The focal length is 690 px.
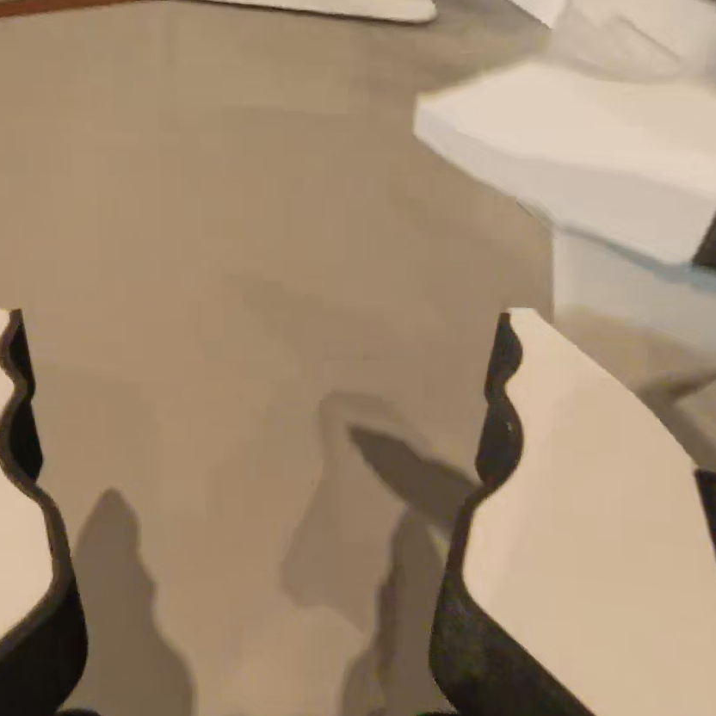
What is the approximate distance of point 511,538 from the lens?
0.080 meters

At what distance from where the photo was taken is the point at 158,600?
0.209 metres

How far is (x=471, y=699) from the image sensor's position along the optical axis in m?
0.074

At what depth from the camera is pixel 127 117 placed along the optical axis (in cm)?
35.1

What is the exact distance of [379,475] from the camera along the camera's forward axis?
0.262 metres

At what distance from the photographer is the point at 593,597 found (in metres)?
0.075

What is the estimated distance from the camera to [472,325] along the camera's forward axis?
0.327m

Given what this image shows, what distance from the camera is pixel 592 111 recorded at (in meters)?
0.107
